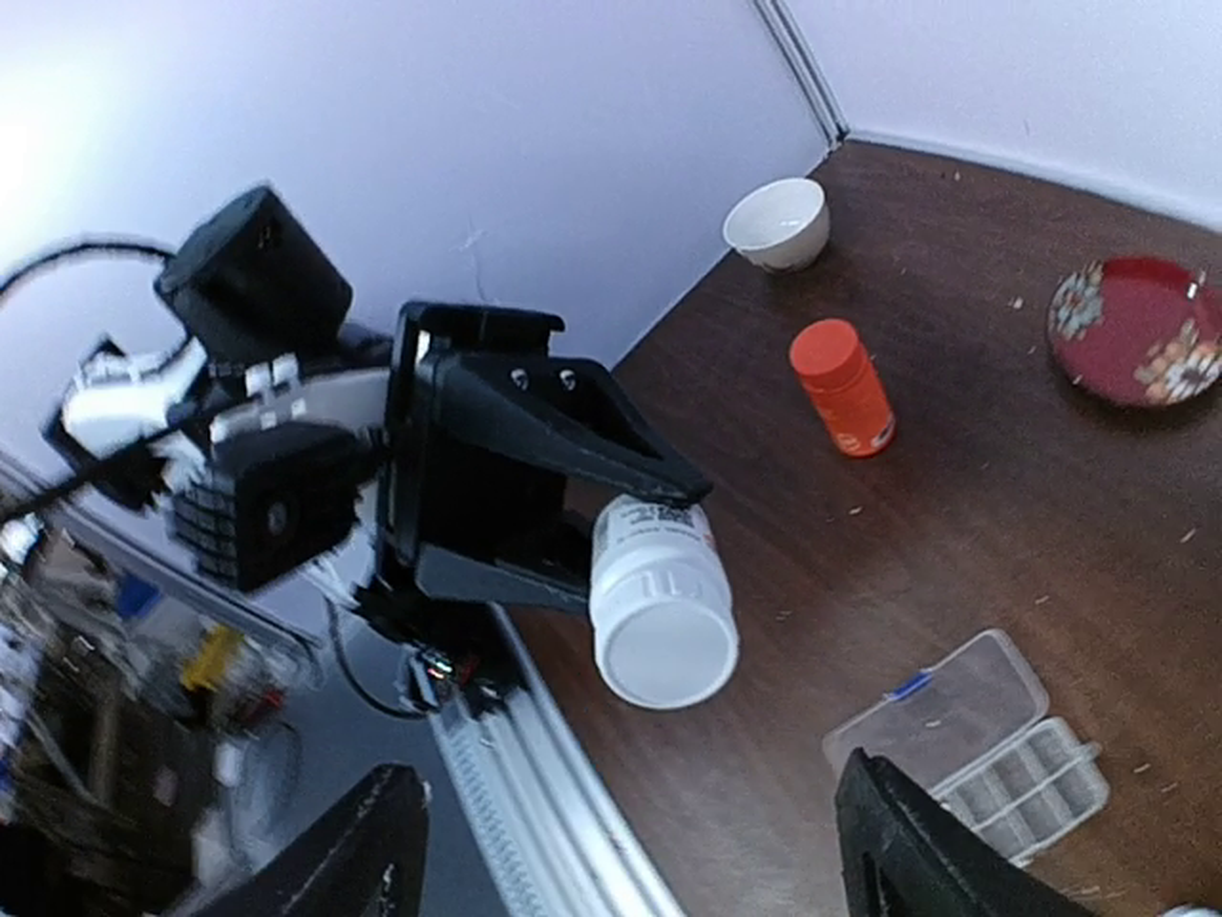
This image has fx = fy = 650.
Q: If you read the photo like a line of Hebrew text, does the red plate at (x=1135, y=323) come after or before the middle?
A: before
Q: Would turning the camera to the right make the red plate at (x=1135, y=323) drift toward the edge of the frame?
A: no
